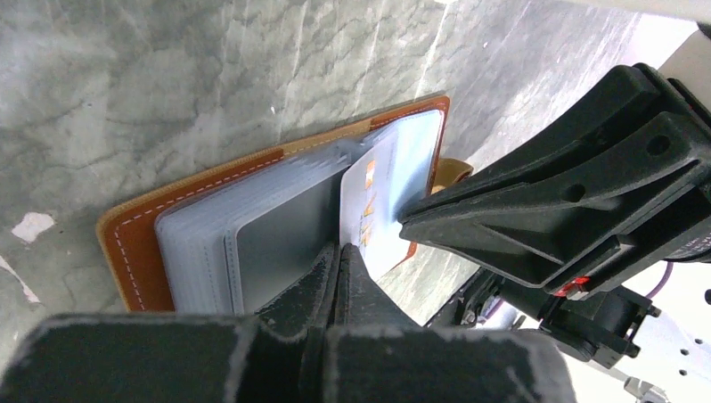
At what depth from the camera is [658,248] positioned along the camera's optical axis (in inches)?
6.31

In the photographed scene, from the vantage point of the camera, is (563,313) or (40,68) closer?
(40,68)

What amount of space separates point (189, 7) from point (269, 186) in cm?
5.2

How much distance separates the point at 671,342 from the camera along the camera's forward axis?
1.154 feet

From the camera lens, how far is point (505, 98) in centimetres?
25.5

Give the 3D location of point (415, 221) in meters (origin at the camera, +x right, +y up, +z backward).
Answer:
(0.030, -0.010, -0.193)

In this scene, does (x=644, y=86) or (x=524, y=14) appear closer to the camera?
(x=644, y=86)

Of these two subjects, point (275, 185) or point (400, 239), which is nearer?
point (275, 185)

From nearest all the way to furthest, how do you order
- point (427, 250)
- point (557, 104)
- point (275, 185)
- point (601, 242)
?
point (275, 185) → point (601, 242) → point (427, 250) → point (557, 104)

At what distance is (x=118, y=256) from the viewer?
10.1 cm

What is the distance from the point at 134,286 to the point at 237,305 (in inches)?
1.14

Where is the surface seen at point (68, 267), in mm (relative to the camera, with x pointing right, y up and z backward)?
(-73, -17, -97)

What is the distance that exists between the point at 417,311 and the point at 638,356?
223 mm

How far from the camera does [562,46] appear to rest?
0.290m

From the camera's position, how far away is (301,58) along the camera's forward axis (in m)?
0.120

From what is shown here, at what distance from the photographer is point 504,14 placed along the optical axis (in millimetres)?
202

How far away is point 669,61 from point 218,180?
0.195 m

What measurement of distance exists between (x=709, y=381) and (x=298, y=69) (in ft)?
1.432

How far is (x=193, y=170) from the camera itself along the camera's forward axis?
111mm

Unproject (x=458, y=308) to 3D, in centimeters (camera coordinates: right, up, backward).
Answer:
(11.2, -11.7, -41.5)

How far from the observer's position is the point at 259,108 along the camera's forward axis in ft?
0.385

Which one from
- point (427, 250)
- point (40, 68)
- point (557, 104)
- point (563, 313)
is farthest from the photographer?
point (563, 313)

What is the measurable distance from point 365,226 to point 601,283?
0.393 ft
